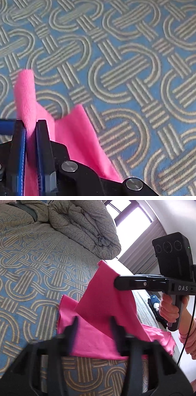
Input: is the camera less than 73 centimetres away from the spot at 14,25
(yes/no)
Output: Yes.
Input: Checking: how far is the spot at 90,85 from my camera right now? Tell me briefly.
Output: Around 24.5 centimetres.
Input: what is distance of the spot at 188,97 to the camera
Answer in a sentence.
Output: It's roughly 22.0 centimetres from the lens.
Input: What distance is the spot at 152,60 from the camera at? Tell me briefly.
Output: Close to 24.7 centimetres.
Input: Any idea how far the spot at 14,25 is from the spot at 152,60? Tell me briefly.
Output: Looks like 22.4 centimetres.
